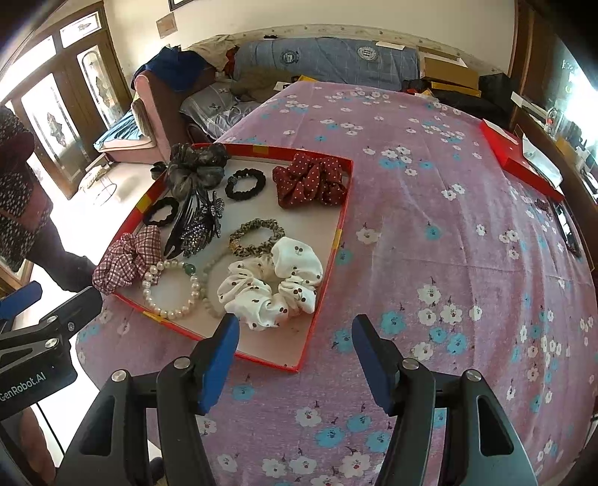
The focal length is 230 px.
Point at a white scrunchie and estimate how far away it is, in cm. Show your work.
Pixel: (243, 294)
Opposite edges: (227, 311), (320, 263)
Size in the image = sqrt((320 - 227)^2 + (311 - 263)^2) = 105 px
Real size: about 8.9 cm
Distance from the camera = focal length * real size / size in the image = 230 * 8.9 / 105 = 19.5 cm
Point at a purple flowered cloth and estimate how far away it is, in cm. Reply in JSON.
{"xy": [449, 257], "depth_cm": 23.0}
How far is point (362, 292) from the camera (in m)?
0.218
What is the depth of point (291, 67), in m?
1.260
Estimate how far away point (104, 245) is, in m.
1.348
